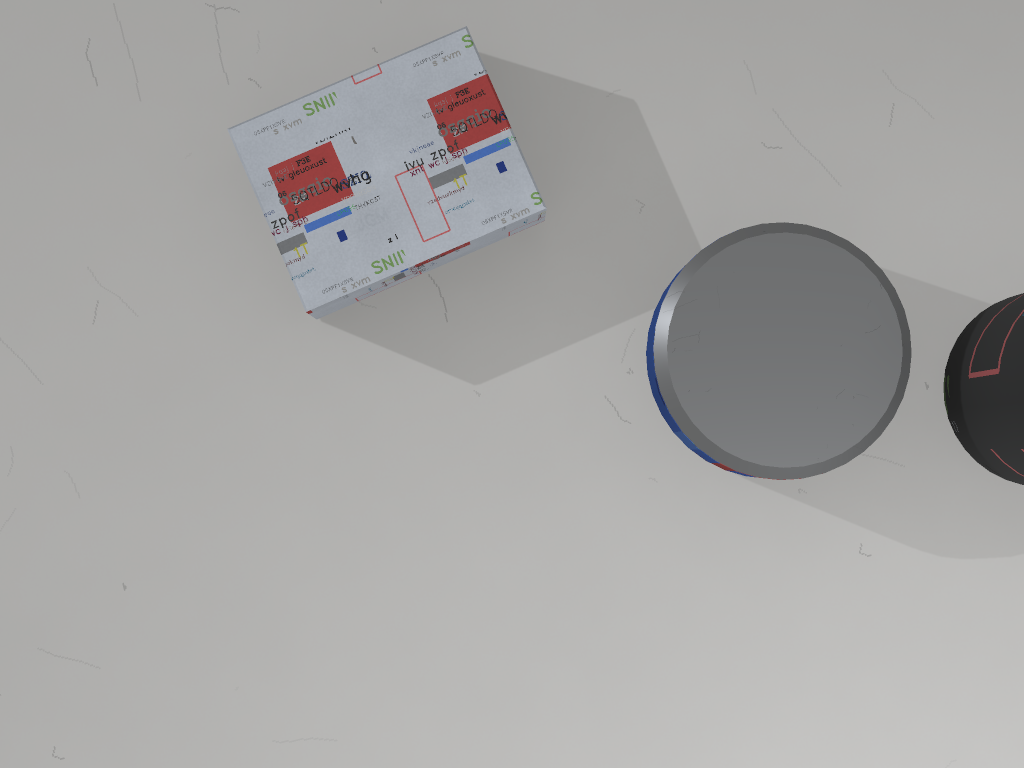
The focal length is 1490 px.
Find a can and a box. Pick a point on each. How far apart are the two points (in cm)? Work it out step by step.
Can: at (779, 352), depth ≈ 48.5 cm
Box: at (388, 173), depth ≈ 49.3 cm
Gap across the image ≈ 14.1 cm
Depth gap = 49.3 - 48.5 = 0.8 cm
Distance = √(gap across the image² + depth gap²) = √(14.1² + 0.8²) = 14.1 cm
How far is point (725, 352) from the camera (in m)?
0.48
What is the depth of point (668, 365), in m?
0.48
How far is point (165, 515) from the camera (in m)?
0.52
